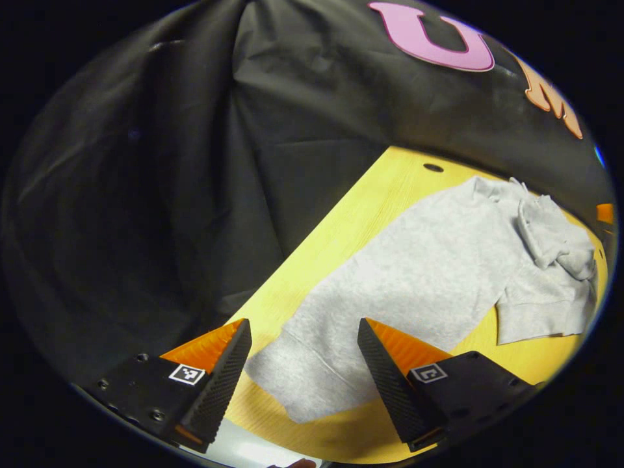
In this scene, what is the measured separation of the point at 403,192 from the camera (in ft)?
1.13

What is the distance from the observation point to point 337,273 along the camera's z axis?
0.668 ft

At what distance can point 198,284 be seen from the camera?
1.907 ft

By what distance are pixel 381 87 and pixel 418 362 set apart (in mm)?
597

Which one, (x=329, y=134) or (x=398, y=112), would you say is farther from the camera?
(x=329, y=134)

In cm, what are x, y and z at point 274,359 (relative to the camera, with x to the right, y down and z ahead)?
(-2.9, 11.3, 13.6)

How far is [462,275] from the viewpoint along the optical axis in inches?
7.38

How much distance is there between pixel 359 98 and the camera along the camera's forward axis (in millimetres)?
431

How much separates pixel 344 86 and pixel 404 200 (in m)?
0.39

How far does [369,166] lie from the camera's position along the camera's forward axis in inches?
22.99

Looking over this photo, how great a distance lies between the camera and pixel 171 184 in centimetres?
39.3

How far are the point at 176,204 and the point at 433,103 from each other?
0.70 m

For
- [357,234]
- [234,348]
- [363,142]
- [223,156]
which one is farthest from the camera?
[363,142]

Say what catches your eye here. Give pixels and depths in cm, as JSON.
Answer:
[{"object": "outstretched sleeve", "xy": [382, 286], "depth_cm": 19.1}]

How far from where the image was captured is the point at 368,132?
514mm

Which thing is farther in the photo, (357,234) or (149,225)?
(149,225)

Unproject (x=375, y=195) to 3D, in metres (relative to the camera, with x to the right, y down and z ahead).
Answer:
(0.108, -0.074, 0.335)

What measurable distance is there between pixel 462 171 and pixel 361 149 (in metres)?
0.30
